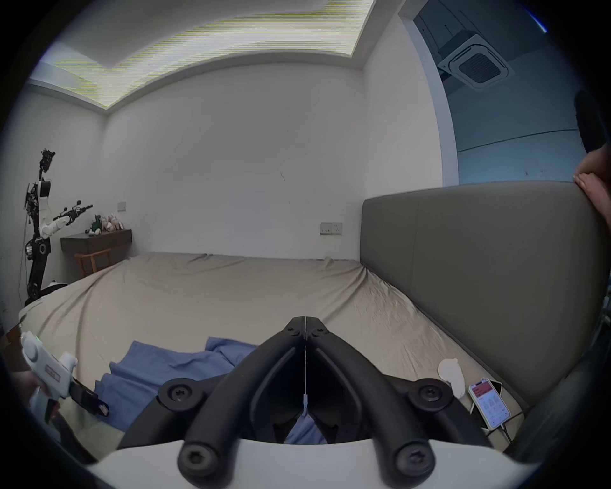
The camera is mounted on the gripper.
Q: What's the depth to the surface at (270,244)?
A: The camera is 1431 mm from the surface at (270,244).
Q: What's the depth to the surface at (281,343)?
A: The camera is 78 mm from the surface at (281,343).
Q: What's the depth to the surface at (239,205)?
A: The camera is 1384 mm from the surface at (239,205).
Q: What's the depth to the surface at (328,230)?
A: The camera is 1395 mm from the surface at (328,230).
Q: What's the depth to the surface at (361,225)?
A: The camera is 1381 mm from the surface at (361,225).
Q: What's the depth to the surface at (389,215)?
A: The camera is 1014 mm from the surface at (389,215).
